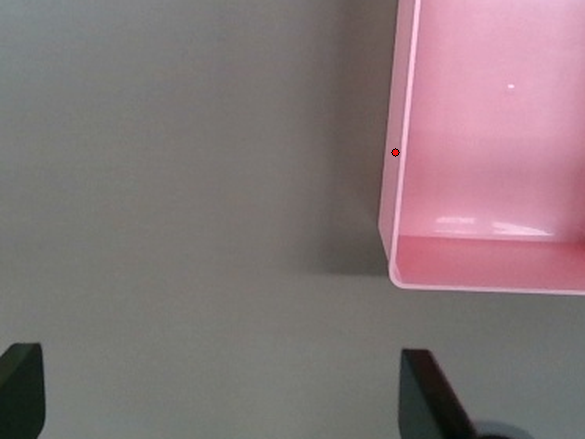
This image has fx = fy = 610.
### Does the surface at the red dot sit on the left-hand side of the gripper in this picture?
No.

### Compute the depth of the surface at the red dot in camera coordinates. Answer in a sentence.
The range from the camera to the surface at the red dot is 52.5 centimetres.

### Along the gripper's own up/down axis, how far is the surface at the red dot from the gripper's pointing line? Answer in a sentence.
Looking through the wrist camera, the vertical separation between the gripper's forward line and the surface at the red dot is 0.5 centimetres up.

